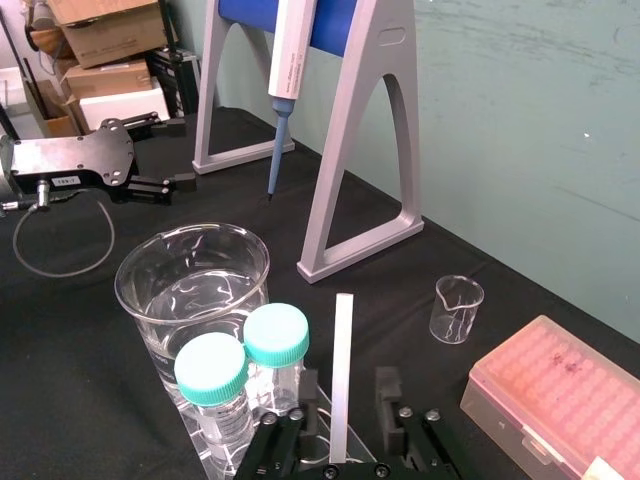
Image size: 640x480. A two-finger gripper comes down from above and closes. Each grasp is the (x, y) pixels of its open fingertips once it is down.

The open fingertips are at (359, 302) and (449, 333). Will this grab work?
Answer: No

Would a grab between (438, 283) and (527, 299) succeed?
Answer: No

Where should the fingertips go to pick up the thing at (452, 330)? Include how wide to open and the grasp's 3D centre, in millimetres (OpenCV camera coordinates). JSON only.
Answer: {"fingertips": [[418, 303], [486, 326]], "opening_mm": 60, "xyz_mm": [113, 61, 348]}

